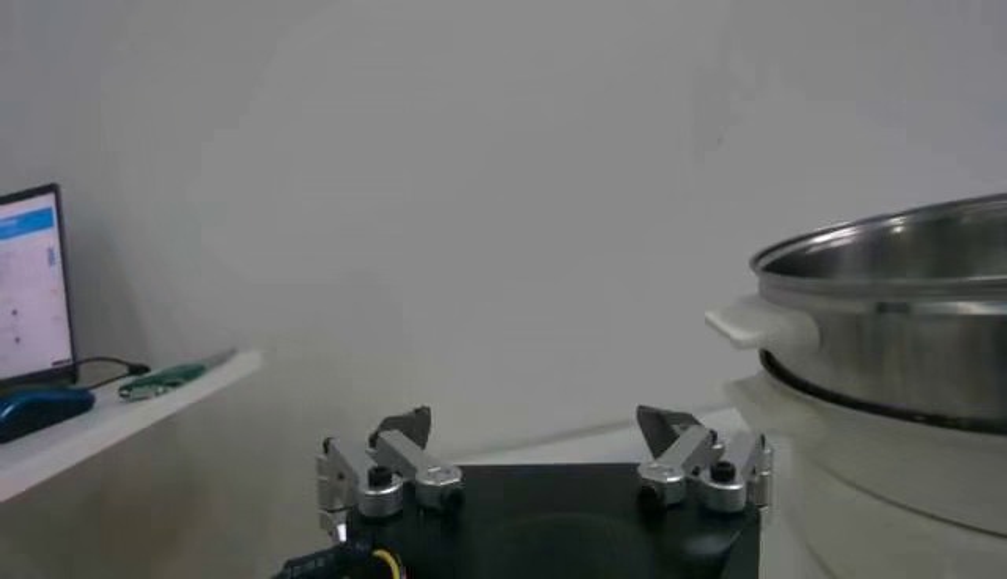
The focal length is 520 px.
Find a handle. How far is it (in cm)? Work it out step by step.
Pixel: (757, 324)
Edge pixels: (705, 318), (818, 328)
Size in the image = √((818 − 705)² + (328 − 318)²) = 113 px
Physical size ≈ 7.5 cm
Distance from the camera = focal length × physical size / size in the image = 520 × 7.5 / 113 = 34.5 cm
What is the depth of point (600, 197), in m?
0.628
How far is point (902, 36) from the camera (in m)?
0.573
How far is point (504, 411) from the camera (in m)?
0.682
